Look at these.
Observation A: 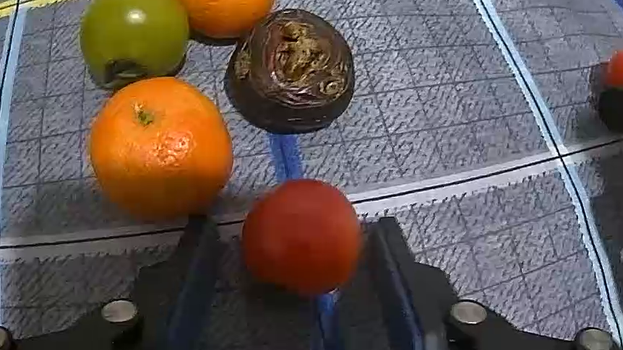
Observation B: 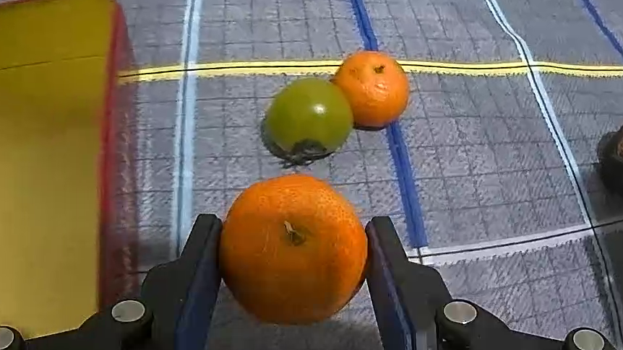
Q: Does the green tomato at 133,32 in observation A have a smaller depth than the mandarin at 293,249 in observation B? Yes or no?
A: no
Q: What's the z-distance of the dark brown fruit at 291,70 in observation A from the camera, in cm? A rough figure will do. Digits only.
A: 13
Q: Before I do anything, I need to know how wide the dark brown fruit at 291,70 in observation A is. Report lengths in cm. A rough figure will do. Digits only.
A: 4
